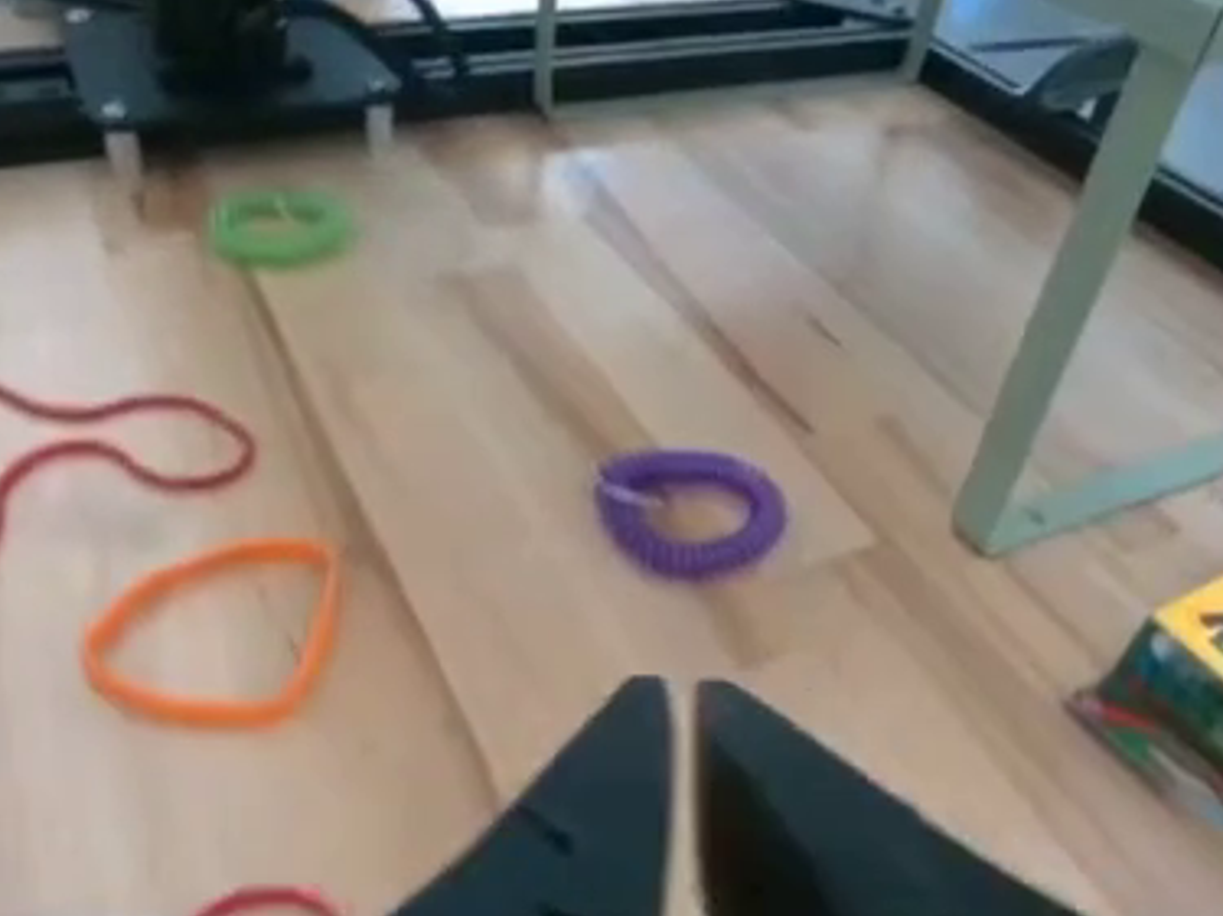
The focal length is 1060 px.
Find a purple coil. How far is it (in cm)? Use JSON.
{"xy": [653, 471], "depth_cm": 31.5}
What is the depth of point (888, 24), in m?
0.59
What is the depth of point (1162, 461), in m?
0.35
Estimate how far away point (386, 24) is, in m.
0.50
